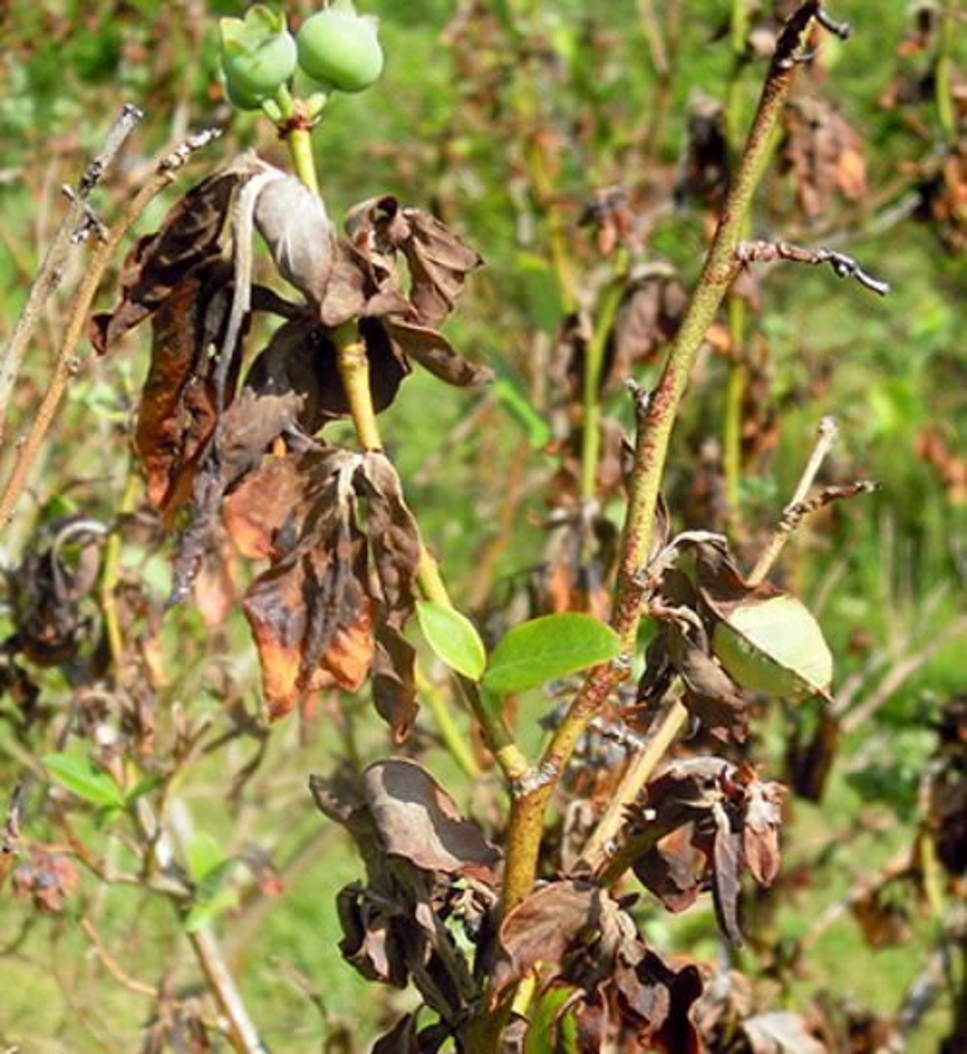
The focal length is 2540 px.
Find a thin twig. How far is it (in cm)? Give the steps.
Position in the image: (633, 784)
Opposite edges: (585, 867), (679, 701)
Apparent size = √((679 - 585)² + (867 - 701)²) = 191 px
True size ≈ 2.4 cm
Distance from the camera = focal length · true size / apparent size = 2540 · 2.4 / 191 = 31.9 cm
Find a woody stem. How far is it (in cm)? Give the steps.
Position in the image: (374, 439)
Opposite edges: (287, 138), (513, 782)
Apparent size = √((513 - 287)² + (782 - 138)²) = 683 px
True size ≈ 8.1 cm
Distance from the camera = focal length · true size / apparent size = 2540 · 8.1 / 683 = 30.1 cm
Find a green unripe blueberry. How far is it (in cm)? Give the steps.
Position in the image: (256, 55)
Opposite edges: (250, 107), (260, 4)
Apparent size = √((260 - 250)² + (107 - 4)²) = 103 px
True size ≈ 1.2 cm
Distance from the camera = focal length · true size / apparent size = 2540 · 1.2 / 103 = 29.6 cm
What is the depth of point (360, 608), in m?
0.30
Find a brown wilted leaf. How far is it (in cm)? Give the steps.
Position in the image: (329, 579)
Opposite edges: (306, 451), (399, 737)
Apparent size = √((399 - 306)² + (737 - 451)²) = 301 px
True size ≈ 3.5 cm
Distance from the camera = focal length · true size / apparent size = 2540 · 3.5 / 301 = 29.5 cm
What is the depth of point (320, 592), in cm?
29.4
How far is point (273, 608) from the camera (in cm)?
29.5
